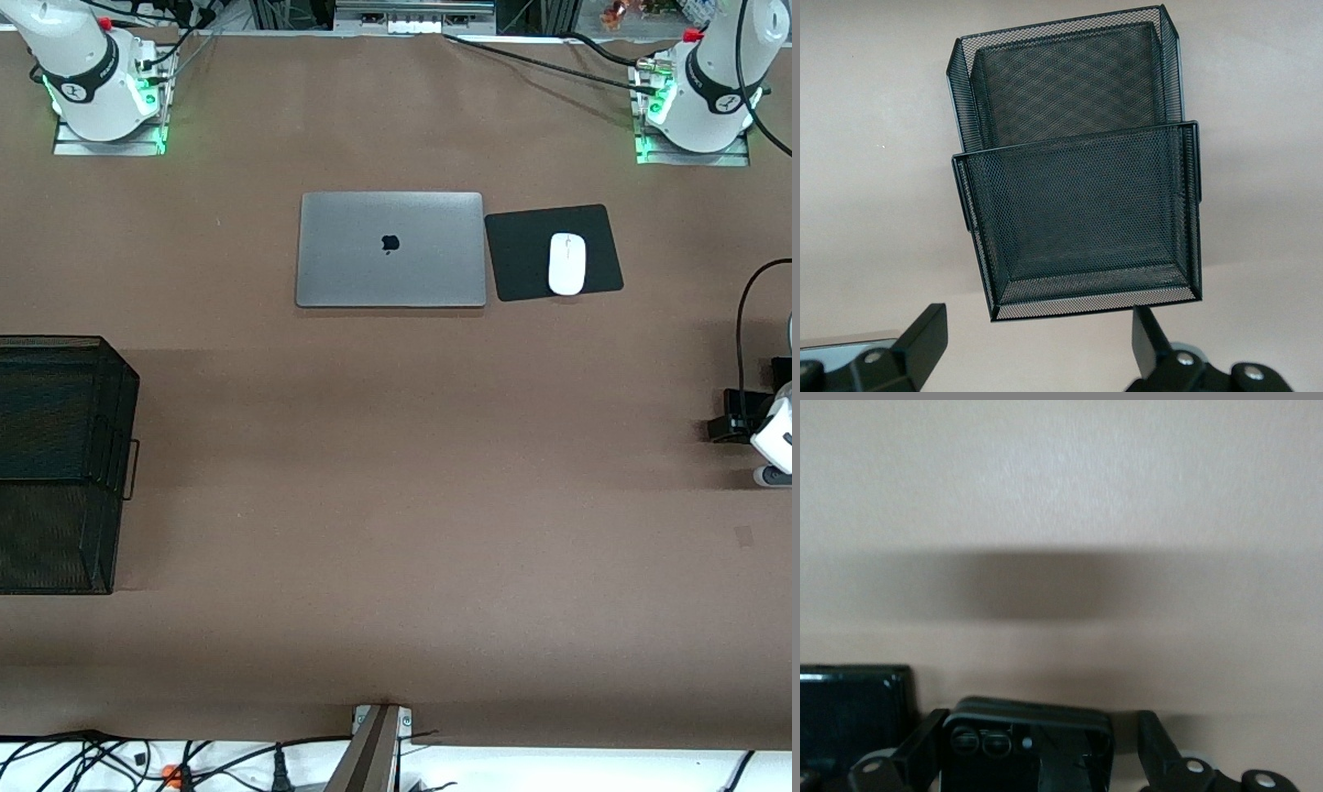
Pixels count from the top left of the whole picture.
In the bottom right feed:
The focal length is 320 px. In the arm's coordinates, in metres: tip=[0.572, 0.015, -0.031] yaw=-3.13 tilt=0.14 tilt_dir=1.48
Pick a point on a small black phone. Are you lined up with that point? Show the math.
Small black phone: at (1029, 747)
Going straight down, the gripper lands at: (1044, 718)
Offset right in the picture ~ -0.003 m
Offset up in the picture ~ 0.011 m, ignoring height (the point only appears below the landing spot because of the viewpoint)
Picture right, in the arm's axes = (cos(yaw), sin(yaw)) = (cos(-3.13), sin(-3.13)) = (-1.000, -0.012)
Picture up, in the arm's axes = (-sin(yaw), cos(yaw)) = (0.012, -1.000)
Move = offset right * picture right + offset up * picture up = -0.003 * (-1.000, -0.012) + 0.011 * (0.012, -1.000) = (0.003, -0.011) m
Target = tip + move = (0.572, 0.015) + (0.003, -0.011) = (0.575, 0.004) m
Length of the move = sqrt(0.003**2 + (-0.011)**2) = 0.011 m
Lined up (within 0.02 m)? 0.011 < 0.02, so yes
